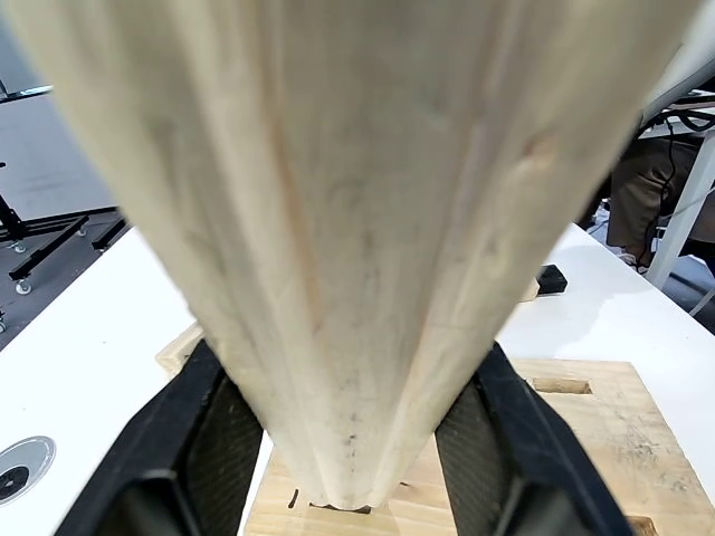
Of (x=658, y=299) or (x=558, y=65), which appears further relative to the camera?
(x=658, y=299)

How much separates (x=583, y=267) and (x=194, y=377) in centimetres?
44.6

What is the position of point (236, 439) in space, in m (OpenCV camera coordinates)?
(-0.024, 0.029, 0.066)

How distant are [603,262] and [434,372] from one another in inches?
17.21

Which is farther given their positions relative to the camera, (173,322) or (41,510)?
(173,322)

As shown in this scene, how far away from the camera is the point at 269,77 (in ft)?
0.109

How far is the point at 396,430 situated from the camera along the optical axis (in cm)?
7.3

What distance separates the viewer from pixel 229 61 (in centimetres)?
3.2

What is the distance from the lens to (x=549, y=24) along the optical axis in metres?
0.033

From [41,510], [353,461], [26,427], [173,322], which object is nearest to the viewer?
[353,461]

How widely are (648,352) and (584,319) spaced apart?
5.4 centimetres

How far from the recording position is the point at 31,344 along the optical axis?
15.13 inches

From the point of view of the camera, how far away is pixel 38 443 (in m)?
0.276

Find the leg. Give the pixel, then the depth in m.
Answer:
[358,223], 0.043 m

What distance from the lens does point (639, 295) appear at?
34.7cm

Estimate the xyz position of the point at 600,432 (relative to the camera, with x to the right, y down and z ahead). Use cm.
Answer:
(15.0, 8.6, 21.0)

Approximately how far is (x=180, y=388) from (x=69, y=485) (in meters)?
0.284

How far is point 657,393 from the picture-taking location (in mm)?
257
